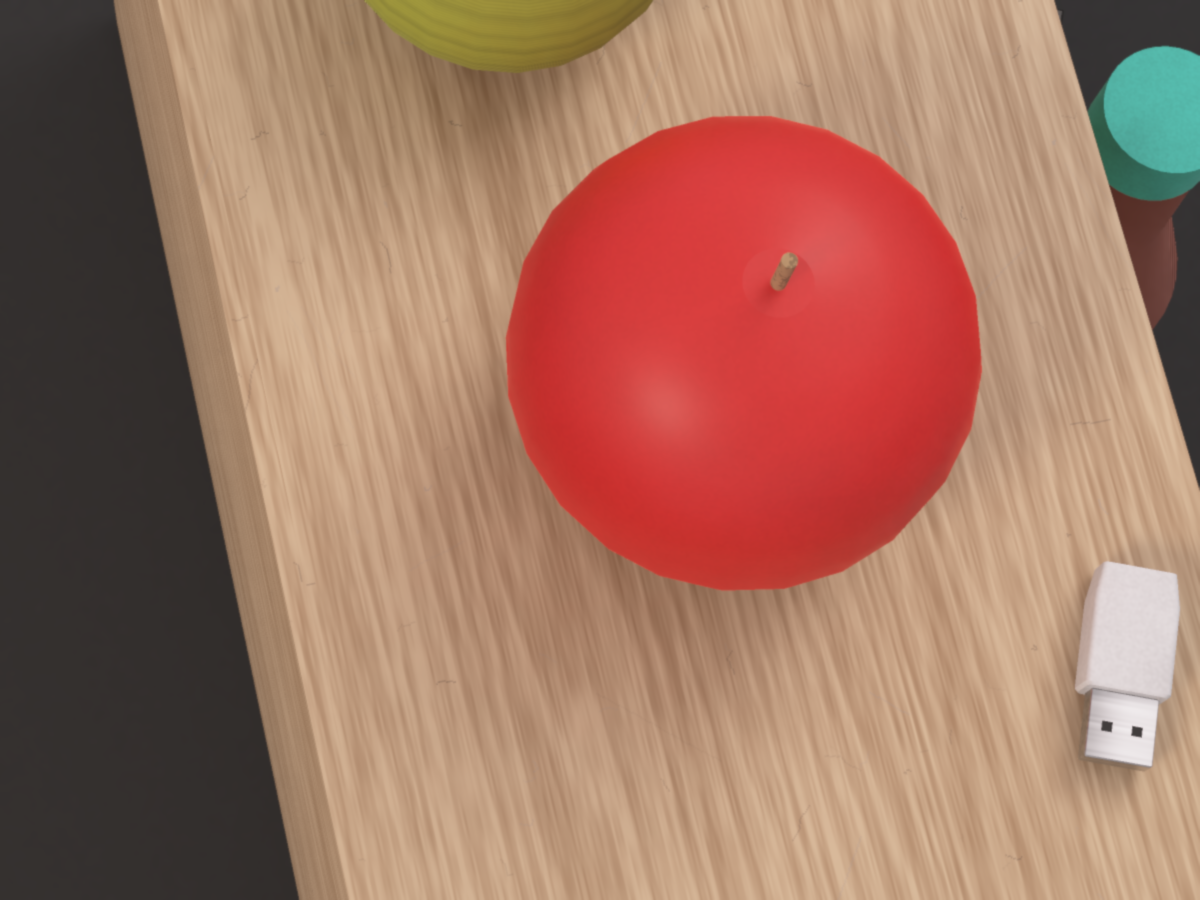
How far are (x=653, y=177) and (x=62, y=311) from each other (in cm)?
41.8

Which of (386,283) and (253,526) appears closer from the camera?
(386,283)

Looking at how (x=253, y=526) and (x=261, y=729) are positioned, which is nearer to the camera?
(x=253, y=526)

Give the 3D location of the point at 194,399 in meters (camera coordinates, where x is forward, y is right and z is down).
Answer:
(0.821, -0.118, -0.015)

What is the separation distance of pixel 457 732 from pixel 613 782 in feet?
0.091

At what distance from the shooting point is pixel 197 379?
75.6cm

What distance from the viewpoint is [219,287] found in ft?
1.622

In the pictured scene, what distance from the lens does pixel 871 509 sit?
441 millimetres

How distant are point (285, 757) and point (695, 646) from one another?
194mm

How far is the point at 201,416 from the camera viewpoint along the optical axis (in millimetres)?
792

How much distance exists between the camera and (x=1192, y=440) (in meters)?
0.850

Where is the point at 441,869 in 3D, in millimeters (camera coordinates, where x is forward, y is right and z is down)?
(471, -26, 70)

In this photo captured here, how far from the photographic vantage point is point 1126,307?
20.11 inches

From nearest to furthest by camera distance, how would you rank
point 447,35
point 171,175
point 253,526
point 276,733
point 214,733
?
point 447,35 < point 253,526 < point 171,175 < point 276,733 < point 214,733

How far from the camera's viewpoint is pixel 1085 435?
503mm

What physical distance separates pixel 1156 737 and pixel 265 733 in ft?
1.173

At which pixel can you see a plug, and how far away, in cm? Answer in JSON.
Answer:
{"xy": [1126, 662], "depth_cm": 48.3}

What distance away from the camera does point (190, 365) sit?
2.624 feet
